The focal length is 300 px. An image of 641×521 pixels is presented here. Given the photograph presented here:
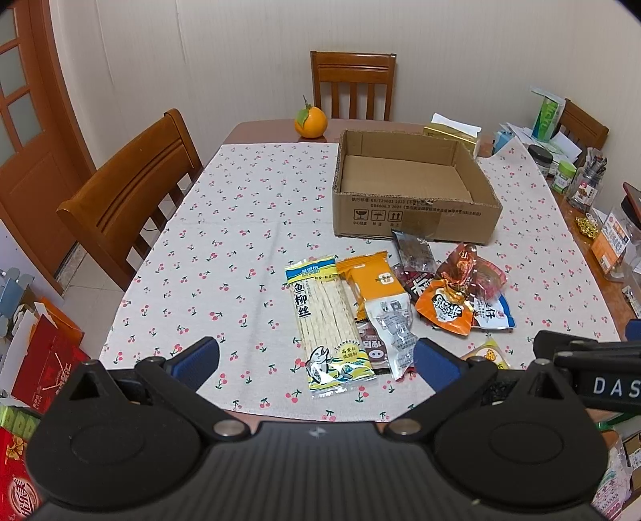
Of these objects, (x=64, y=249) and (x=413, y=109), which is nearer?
(x=413, y=109)

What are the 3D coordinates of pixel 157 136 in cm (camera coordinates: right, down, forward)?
(-34.9, -28.9, 53.7)

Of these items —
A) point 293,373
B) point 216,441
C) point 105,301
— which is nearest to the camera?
point 216,441

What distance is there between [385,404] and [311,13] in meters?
1.467

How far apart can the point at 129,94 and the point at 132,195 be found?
136.2 cm

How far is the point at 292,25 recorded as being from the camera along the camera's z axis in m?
1.021

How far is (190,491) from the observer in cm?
3.8

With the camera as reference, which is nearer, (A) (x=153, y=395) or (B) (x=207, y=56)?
(A) (x=153, y=395)

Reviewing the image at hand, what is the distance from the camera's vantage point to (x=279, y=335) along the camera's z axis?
1.115 ft

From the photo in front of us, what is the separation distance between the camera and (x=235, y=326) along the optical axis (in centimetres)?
34.6

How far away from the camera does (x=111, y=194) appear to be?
0.435m

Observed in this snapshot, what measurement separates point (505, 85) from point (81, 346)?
254.3 cm

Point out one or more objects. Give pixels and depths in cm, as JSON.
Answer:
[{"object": "orange fruit", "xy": [310, 122], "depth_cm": 64.4}, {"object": "long fish-strip pack", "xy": [327, 325], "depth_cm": 33.4}, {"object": "orange pack", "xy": [374, 278], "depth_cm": 35.7}, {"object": "empty cardboard box", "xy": [416, 218], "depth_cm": 40.3}, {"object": "cherry-print tablecloth", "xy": [248, 224], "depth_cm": 47.3}]

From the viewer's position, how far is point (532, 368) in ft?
0.263

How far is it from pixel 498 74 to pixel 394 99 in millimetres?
589

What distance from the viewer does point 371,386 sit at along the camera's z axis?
294 mm

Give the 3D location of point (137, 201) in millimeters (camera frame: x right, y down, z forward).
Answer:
(-356, -134, 505)

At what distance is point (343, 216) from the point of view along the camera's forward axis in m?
0.413
